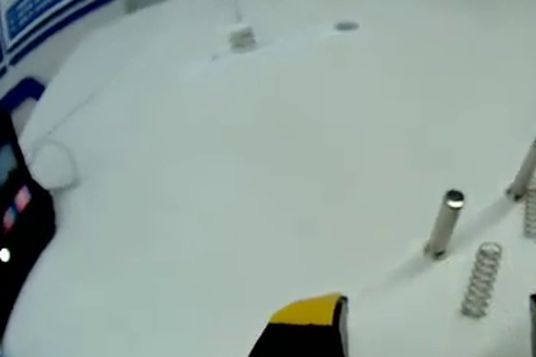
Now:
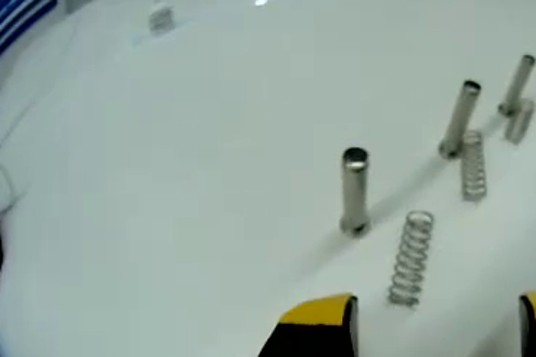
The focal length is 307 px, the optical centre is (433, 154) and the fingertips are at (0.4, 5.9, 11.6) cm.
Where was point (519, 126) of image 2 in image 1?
out of view
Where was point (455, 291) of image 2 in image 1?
[514, 309]
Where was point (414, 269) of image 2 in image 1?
[483, 289]
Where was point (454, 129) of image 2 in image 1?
[521, 177]
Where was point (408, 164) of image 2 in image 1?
[480, 202]
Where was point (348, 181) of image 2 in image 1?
[444, 215]
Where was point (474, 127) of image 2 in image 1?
out of view
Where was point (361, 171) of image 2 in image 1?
[458, 209]
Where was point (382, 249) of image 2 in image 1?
[456, 271]
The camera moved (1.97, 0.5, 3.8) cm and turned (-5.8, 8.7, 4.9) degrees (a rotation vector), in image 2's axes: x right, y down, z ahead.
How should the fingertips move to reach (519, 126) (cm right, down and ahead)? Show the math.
In image 1: out of view, so can't triangulate
Estimated depth ~ 24.5 cm
Right of the camera ~ 7.0 cm
Down from the camera ~ -2.3 cm
Offset = (right, down, depth) - fingertips = (7.0, -2.3, 24.5) - (0.4, 5.9, 11.6) = (6.6, -8.2, 12.9) cm
Would closing now pinch that exact spot? no
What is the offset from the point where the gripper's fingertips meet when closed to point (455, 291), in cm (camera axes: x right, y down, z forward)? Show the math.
In image 1: (514, 309)
Lens distortion: too large to triangulate
Estimated depth ~ 15.1 cm
Right of the camera ~ 1.2 cm
Down from the camera ~ 7.3 cm
Offset = (right, down, depth) - fingertips = (1.2, 7.3, 15.1) - (0.4, 5.9, 11.6) = (0.8, 1.4, 3.5) cm
Would closing now pinch that exact spot? no
